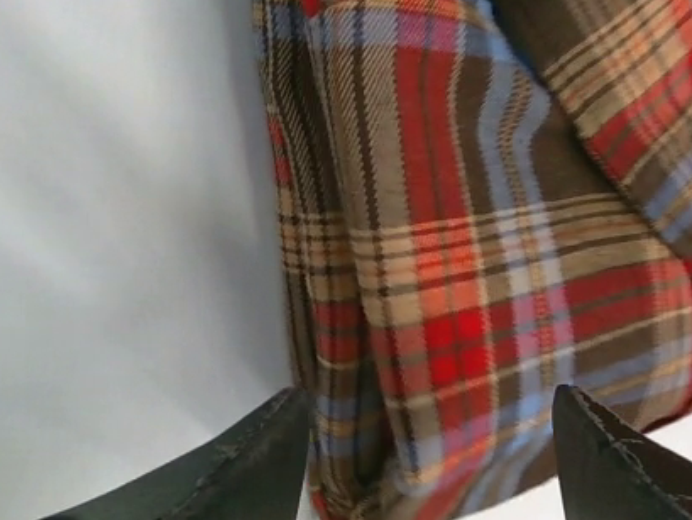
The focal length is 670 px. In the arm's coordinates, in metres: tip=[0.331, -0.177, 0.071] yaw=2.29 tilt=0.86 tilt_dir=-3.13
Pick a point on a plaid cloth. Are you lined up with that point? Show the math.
Plaid cloth: pixel (557, 166)
Going straight down, the gripper lands at: (381, 375)
Error right in the picture ≈ 0.063 m
Error up in the picture ≈ 0.047 m
Picture right, in the arm's axes = (cos(yaw), sin(yaw)) = (cos(2.29), sin(2.29)) = (-0.659, 0.752)
Picture up, in the arm's axes = (-sin(yaw), cos(yaw)) = (-0.752, -0.659)
Move = error right × picture right + error up × picture up = 0.063 × (-0.659, 0.752) + 0.047 × (-0.752, -0.659) = (-0.077, 0.016) m
Target = tip + move = (0.331, -0.177) + (-0.077, 0.016) = (0.254, -0.161) m
Distance to move = √((-0.077)² + 0.016²) = 0.079 m
Lined up (within 0.02 m)? 0.079 ≥ 0.02, so no
